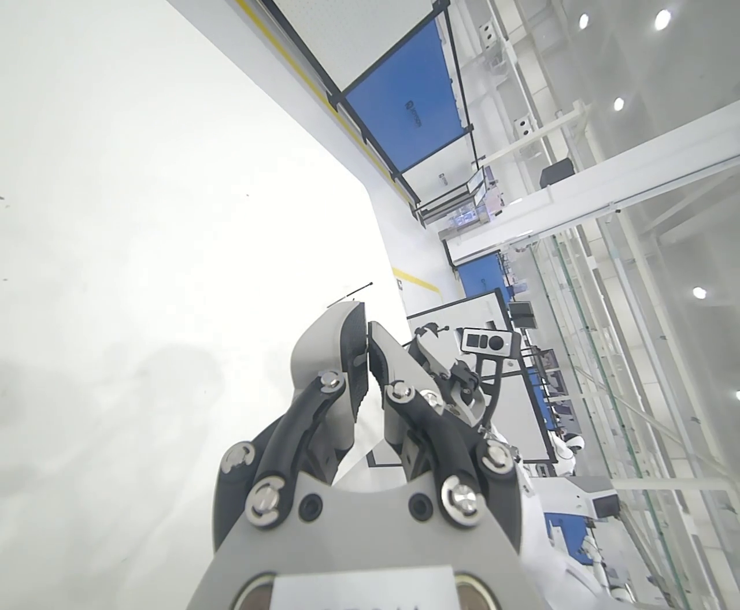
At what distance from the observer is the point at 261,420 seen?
0.828ft

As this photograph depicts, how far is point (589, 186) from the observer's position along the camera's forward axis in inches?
101.84

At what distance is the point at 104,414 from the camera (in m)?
0.160

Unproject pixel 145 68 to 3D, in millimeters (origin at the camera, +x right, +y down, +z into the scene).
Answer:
(-211, -244, 239)

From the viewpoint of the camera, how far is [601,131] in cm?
308.3

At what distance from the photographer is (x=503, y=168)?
376.2 cm

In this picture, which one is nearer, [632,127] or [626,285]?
[632,127]

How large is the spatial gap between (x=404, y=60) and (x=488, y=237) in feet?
7.254

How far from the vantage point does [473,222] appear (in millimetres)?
3653

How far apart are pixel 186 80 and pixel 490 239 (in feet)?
12.309

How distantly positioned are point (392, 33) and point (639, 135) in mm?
2908

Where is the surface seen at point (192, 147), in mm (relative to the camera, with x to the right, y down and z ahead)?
(-178, -180, 267)

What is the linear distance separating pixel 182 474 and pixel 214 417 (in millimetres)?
44

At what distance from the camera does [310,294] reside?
0.376m

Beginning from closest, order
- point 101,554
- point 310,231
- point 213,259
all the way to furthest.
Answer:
point 101,554, point 213,259, point 310,231

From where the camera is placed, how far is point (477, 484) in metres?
0.062

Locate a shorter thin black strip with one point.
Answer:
(350, 294)
